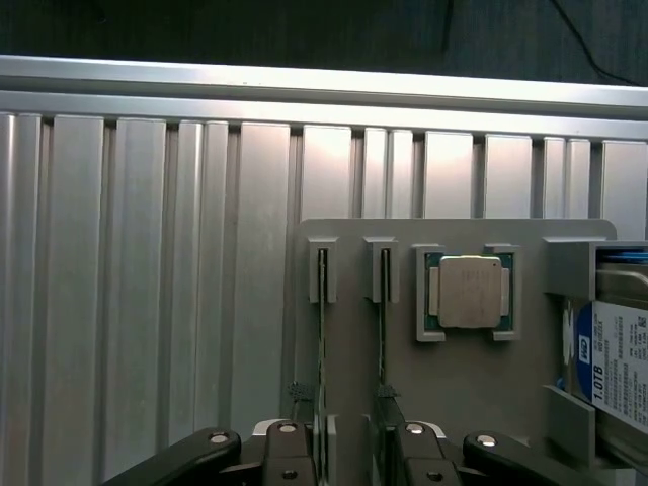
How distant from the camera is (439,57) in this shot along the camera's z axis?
1121 millimetres

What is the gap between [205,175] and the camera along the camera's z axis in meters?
0.26

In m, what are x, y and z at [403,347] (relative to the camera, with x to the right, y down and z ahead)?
(0.050, 0.063, 0.249)

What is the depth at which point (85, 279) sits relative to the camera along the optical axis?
0.25 metres

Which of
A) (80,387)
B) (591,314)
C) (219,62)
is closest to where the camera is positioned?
(591,314)

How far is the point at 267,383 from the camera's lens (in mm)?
254

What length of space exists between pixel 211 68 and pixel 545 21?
1264 mm

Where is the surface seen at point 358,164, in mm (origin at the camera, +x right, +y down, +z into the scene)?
(23, -54, 260)

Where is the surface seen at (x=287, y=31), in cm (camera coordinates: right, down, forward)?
(-10.0, -59.8, 109.7)

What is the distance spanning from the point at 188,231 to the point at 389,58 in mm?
1039

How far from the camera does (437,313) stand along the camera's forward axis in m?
0.24

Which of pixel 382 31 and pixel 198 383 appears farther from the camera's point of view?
pixel 382 31

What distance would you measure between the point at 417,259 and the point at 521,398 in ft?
0.38

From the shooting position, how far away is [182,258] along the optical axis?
0.837ft

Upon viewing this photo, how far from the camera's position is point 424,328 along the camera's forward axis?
0.24m

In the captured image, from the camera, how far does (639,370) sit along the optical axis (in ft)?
0.62

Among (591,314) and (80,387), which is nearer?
(591,314)

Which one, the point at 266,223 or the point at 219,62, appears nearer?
the point at 266,223

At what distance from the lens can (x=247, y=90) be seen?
257 mm

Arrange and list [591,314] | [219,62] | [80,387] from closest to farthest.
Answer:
1. [591,314]
2. [80,387]
3. [219,62]

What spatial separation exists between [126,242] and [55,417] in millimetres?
120

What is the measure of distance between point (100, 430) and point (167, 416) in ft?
0.14

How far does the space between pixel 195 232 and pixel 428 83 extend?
180 millimetres
